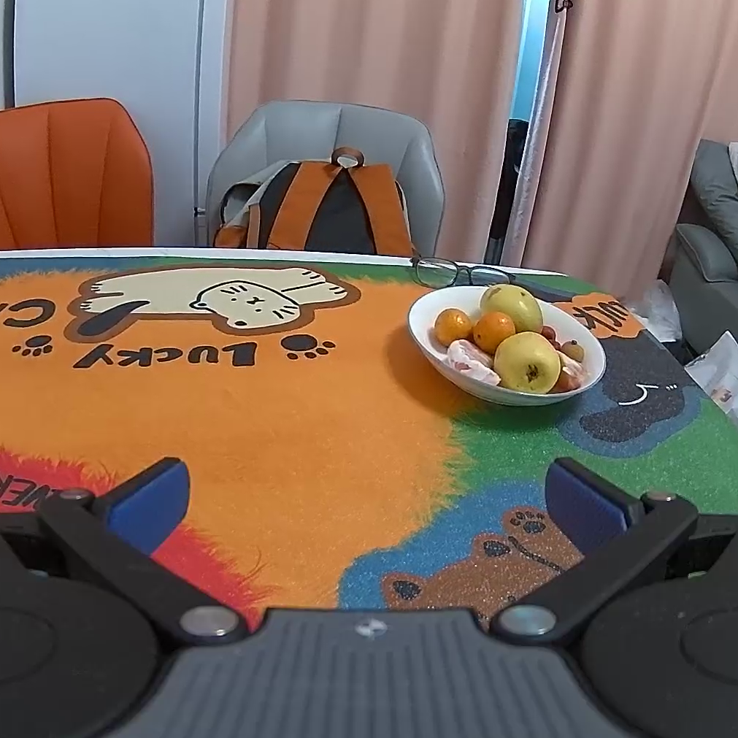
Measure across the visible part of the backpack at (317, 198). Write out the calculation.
True size ≈ 34.3 cm
Endpoints: (226, 194), (404, 203)
Size in pixels = √((404 − 226)² + (203 − 194)²) = 178 px
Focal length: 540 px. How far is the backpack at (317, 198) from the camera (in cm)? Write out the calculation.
Depth = focal length × true size ÷ size in pixels = 540 × 34.3 ÷ 178 = 104.1 cm
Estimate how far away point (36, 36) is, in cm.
96.0
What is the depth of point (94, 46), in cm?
101.4
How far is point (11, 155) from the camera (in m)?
0.95
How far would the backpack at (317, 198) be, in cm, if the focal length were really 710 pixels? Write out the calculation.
Depth = focal length × true size ÷ size in pixels = 710 × 34.3 ÷ 178 = 136.8 cm
